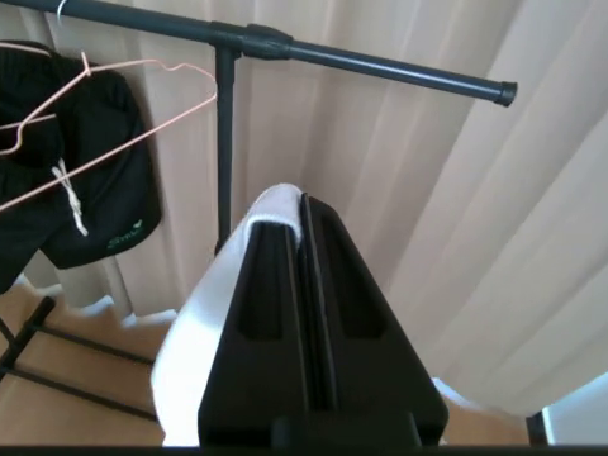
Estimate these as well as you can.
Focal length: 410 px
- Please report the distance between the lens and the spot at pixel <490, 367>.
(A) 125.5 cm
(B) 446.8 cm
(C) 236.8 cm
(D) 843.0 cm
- A
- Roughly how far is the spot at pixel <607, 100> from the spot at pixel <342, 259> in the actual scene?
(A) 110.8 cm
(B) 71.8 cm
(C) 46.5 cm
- B
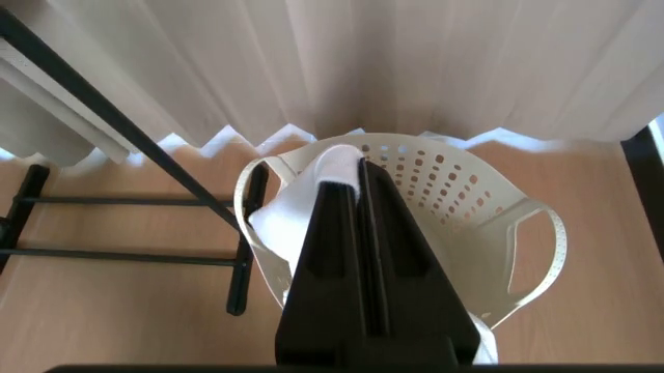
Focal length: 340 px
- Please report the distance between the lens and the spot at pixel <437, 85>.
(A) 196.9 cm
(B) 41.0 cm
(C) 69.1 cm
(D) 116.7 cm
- C
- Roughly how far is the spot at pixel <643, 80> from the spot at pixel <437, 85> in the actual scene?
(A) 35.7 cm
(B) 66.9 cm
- A
